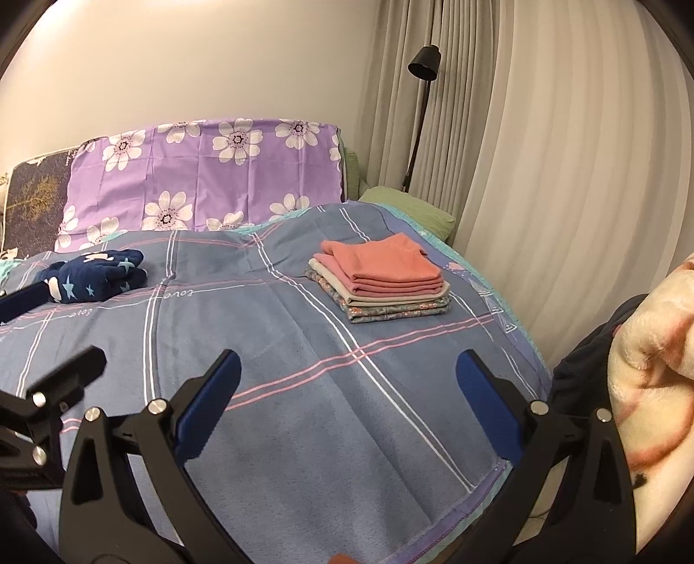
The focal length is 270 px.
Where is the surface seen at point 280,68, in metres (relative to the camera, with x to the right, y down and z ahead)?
(-0.364, -1.125, 1.107)

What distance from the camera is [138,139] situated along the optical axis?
2.689 ft

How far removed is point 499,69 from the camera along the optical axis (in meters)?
0.682

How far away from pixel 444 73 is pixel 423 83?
0.167 metres

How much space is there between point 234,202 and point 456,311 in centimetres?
99.3

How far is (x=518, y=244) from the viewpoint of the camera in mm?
848

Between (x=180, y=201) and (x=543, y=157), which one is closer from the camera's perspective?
(x=543, y=157)

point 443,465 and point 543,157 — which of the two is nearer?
point 443,465

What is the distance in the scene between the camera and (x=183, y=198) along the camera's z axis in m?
0.972

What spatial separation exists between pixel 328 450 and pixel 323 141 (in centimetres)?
136.4

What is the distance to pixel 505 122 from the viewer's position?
0.759 meters

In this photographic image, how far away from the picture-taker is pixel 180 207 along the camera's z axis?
3.167 ft

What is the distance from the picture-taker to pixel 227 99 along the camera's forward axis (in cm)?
104.8

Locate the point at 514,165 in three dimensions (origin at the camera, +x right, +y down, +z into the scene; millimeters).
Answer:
(618, -406, 789)

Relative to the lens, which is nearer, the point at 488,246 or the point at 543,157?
the point at 543,157

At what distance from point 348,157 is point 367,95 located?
0.489 meters

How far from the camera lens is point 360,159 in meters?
1.583

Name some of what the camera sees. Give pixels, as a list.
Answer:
- dark bag (581, 377)
